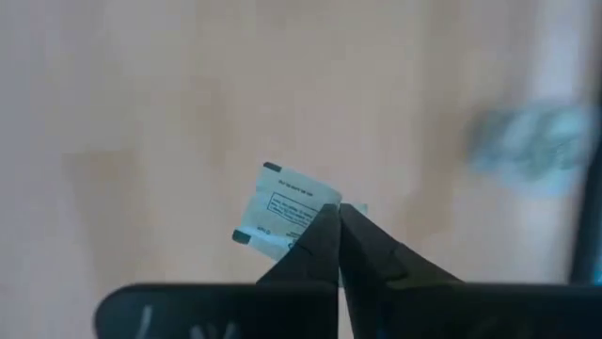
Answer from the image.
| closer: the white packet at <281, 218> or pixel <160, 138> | the white packet at <281, 218> |
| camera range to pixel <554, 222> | 367 mm |
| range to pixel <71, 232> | 204 mm |
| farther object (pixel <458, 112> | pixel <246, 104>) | pixel <458, 112> |
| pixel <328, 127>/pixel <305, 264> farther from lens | pixel <328, 127> |
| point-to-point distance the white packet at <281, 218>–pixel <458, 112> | 239 mm |
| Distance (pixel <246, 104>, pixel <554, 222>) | 393 mm |
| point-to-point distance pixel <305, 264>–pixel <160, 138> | 181 mm |
